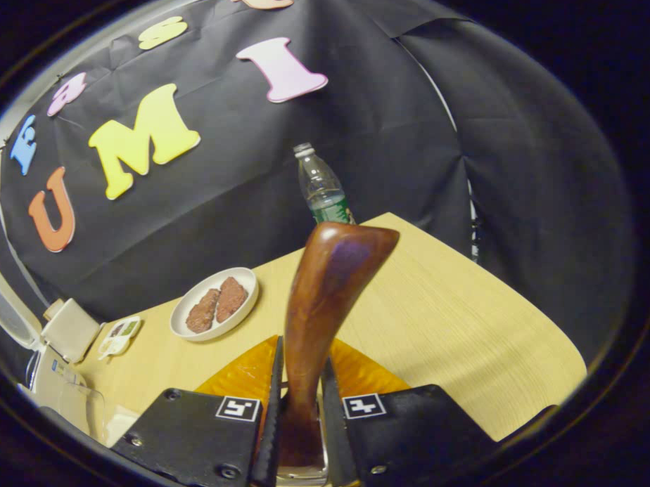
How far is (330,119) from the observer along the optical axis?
0.503 metres

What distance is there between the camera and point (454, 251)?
0.301 meters

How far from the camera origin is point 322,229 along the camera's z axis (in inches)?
2.58

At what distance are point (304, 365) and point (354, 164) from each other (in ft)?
1.885

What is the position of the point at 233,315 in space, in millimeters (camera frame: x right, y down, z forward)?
(-137, 126, 307)

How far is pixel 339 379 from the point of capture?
8.8cm

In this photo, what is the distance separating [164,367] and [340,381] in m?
0.352

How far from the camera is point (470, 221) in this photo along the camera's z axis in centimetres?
71.0

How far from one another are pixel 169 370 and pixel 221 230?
1.364 feet

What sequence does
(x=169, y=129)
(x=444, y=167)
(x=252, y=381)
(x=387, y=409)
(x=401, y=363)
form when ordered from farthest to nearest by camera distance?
(x=444, y=167), (x=169, y=129), (x=401, y=363), (x=252, y=381), (x=387, y=409)

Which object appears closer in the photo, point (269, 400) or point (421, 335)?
point (269, 400)

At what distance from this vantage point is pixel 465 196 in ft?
2.171

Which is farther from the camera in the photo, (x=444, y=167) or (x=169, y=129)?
(x=444, y=167)

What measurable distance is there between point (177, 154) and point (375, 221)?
1.775ft

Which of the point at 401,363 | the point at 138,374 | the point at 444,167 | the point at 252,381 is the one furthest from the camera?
the point at 444,167

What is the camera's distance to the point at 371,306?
10.70 inches

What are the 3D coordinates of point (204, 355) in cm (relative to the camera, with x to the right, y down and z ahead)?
(-17.7, 19.5, 26.4)

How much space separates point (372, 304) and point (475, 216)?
68.6 cm

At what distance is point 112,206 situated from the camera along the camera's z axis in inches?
17.07

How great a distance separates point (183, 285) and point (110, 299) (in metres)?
0.331

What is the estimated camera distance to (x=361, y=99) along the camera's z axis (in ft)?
1.611

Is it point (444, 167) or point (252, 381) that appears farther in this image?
point (444, 167)

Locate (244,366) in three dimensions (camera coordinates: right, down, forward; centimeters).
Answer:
(-4.1, 7.4, 9.7)
